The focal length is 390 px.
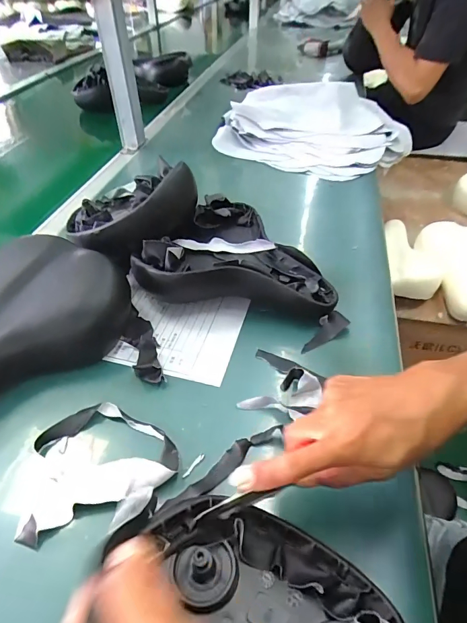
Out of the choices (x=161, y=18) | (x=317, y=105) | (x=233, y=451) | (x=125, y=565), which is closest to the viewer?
(x=125, y=565)

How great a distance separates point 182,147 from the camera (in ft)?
2.871

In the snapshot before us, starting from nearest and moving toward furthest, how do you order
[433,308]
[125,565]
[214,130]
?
[125,565] → [433,308] → [214,130]

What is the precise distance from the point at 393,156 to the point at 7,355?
2.724 ft

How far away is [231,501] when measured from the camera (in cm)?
25.9

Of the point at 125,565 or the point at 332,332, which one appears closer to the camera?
the point at 125,565

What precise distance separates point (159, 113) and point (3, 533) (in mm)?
1196

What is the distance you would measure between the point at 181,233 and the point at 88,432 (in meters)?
0.264

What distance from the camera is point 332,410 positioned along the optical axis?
258mm

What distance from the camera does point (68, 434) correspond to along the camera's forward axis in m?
0.355

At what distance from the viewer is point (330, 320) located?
45.7 cm

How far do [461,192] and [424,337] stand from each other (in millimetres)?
412

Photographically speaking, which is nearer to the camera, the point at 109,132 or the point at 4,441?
the point at 4,441

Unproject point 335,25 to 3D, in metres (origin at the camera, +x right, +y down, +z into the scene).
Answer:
(0.561, -1.575, 2.123)

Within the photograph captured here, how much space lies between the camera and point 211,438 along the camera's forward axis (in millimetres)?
357

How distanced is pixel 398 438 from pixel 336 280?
0.304 meters

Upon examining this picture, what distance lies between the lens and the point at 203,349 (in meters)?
0.437

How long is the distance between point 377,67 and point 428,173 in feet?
1.563

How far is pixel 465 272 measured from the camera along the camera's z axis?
31.78 inches

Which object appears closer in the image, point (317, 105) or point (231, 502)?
point (231, 502)

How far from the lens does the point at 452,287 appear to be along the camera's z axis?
0.808 meters

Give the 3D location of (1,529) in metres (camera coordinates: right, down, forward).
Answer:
(-0.180, 0.169, 0.299)

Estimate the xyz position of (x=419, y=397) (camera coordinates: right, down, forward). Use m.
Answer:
(0.121, 0.056, 0.251)
